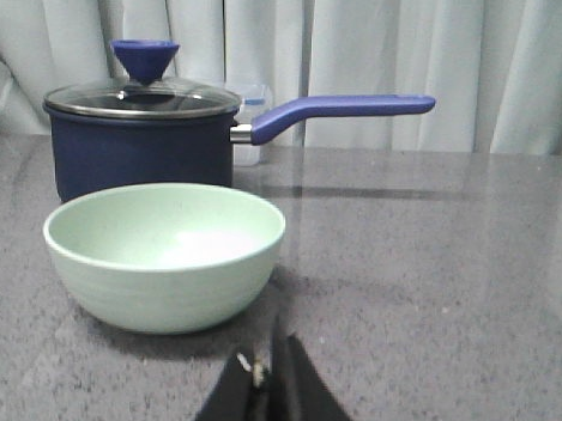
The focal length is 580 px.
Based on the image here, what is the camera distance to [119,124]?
43.9 centimetres

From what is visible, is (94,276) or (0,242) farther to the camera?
(0,242)

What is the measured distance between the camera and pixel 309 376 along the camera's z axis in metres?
0.096

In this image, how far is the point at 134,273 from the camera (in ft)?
0.879

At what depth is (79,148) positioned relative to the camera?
45.9 centimetres

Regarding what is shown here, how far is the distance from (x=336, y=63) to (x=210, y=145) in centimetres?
28.3

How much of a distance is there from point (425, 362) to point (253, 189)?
1.011 ft

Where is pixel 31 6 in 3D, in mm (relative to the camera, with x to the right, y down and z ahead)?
(-298, -244, 707)

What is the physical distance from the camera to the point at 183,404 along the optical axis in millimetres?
263

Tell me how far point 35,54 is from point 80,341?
0.532 m

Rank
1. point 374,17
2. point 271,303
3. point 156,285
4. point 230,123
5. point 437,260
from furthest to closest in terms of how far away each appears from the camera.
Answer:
1. point 374,17
2. point 230,123
3. point 437,260
4. point 271,303
5. point 156,285

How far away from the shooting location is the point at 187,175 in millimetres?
470

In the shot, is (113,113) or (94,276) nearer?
(94,276)

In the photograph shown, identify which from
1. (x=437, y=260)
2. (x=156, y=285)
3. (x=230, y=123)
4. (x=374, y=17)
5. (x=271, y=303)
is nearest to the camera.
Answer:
(x=156, y=285)

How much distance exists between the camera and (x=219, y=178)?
1.626 ft

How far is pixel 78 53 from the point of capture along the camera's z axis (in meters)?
0.711

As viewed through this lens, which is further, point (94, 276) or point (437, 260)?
point (437, 260)

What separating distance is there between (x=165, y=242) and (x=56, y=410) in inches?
5.92

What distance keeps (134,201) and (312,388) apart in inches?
12.04

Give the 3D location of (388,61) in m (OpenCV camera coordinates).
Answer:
(0.129, -0.178, 0.714)

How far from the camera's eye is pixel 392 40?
27.77 inches

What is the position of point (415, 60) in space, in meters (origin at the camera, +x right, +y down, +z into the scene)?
(0.158, -0.177, 0.704)

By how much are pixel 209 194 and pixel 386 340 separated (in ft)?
0.492
